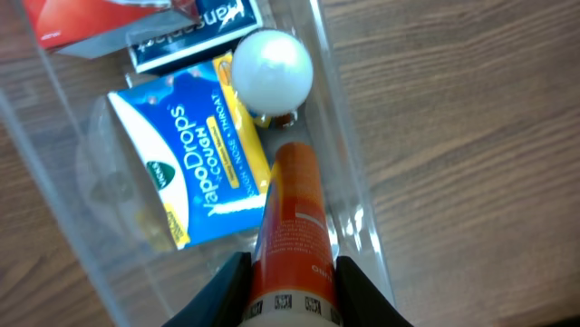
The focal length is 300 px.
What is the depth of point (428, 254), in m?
0.258
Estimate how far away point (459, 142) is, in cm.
23.4
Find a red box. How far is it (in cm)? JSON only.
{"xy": [82, 19], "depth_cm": 13.7}
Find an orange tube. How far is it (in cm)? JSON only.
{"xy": [290, 228], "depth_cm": 9.7}
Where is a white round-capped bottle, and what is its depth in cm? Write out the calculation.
Position in the image: (273, 71)
Endpoints: (272, 29), (272, 117)
Size in pixels = 117 − 29 = 88 px
True size ≈ 3.1 cm
Depth = focal length × true size / size in pixels = 300 × 3.1 / 88 = 10.6 cm
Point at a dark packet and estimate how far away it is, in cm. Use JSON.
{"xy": [186, 41], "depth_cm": 16.4}
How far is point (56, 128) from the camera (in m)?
0.215
